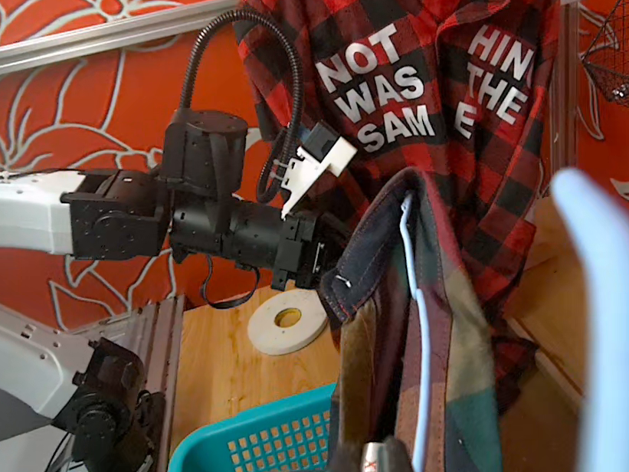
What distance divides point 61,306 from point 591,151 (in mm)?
946

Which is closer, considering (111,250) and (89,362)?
(111,250)

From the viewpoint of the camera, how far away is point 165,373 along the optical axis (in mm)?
797

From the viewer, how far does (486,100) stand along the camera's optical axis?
0.589 m

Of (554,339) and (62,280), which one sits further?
(62,280)

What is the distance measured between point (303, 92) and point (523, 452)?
42.2 cm

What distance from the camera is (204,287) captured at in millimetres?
935

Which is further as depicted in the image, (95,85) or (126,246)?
(95,85)

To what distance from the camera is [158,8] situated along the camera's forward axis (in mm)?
730

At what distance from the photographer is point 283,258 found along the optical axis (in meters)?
0.483

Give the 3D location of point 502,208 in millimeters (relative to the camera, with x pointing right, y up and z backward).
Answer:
(237, 33, -622)

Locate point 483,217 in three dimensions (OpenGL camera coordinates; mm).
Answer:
(217, 24, -637)

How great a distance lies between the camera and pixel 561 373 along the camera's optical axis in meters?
0.614

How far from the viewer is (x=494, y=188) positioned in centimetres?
62.3

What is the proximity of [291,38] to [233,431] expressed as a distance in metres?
0.378

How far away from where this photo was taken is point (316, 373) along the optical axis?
28.25 inches

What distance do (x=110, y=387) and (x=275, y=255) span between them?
24.6cm
